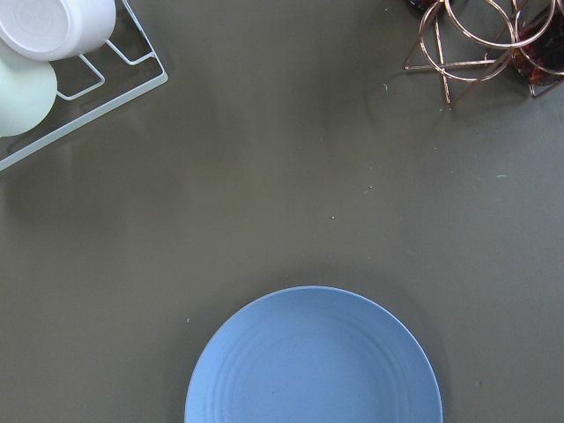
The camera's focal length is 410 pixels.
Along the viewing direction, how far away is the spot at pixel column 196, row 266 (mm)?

400

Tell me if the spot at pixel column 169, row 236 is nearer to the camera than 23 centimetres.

no

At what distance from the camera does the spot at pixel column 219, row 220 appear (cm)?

41

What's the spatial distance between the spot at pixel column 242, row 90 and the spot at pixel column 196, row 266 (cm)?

19

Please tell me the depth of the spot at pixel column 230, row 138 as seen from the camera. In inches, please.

16

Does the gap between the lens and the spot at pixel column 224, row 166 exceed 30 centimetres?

yes

